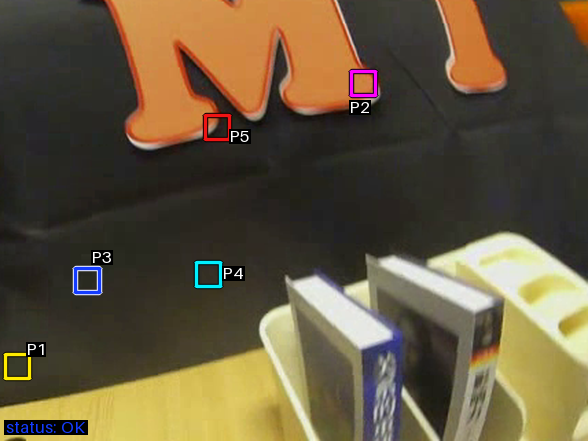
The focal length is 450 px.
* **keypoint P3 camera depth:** 571 mm
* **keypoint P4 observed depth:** 645 mm
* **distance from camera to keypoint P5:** 577 mm
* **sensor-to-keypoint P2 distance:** 629 mm
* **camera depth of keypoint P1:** 557 mm
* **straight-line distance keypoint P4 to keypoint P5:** 245 mm
